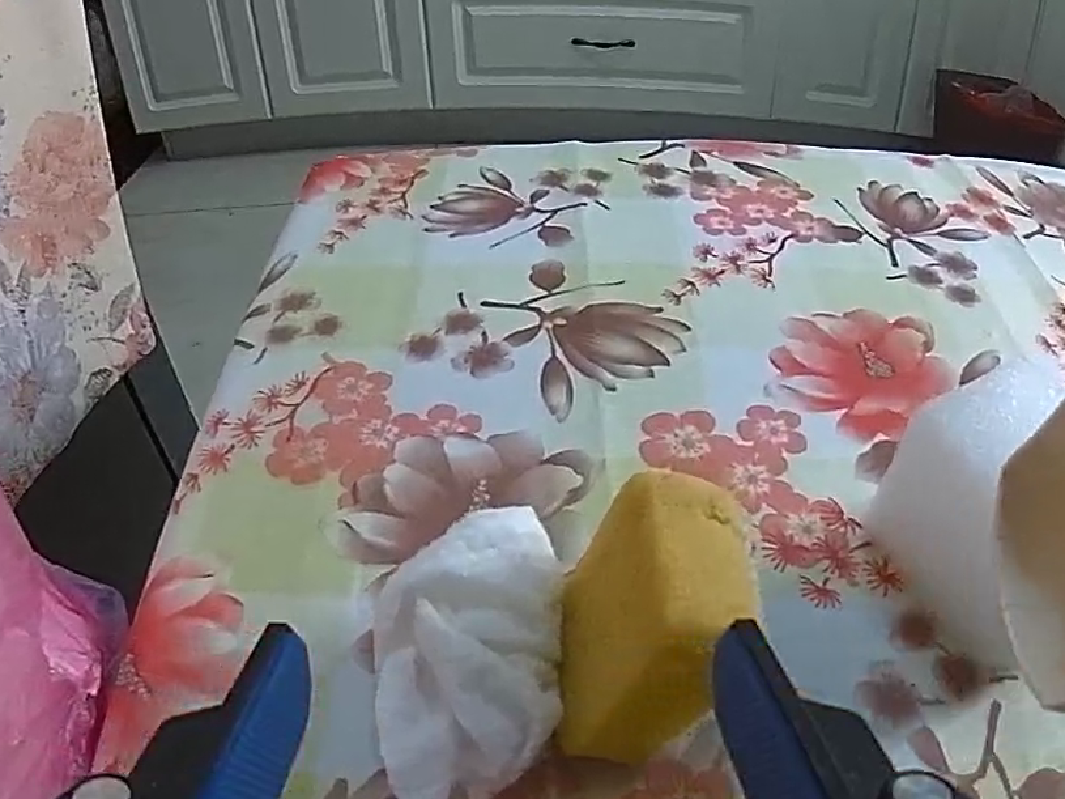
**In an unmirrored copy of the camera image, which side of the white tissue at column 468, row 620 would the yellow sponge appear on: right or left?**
right

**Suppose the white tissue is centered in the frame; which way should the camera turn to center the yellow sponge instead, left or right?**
right

